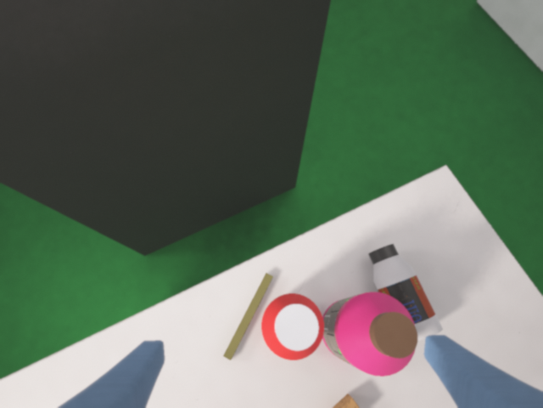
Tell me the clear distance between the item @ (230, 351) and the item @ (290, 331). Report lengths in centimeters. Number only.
1
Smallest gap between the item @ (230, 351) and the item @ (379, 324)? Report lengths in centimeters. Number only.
7
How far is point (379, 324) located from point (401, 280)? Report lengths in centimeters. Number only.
12
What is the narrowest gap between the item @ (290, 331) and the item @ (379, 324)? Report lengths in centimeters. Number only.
1
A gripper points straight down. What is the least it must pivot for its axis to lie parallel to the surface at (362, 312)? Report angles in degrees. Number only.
34
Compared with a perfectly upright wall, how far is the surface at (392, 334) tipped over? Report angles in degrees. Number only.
90
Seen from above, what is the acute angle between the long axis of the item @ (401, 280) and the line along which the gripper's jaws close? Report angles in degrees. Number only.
71
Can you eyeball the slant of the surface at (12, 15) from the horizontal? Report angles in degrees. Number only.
90
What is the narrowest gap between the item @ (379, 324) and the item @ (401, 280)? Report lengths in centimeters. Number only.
1
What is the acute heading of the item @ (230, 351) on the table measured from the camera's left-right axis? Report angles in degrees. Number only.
63
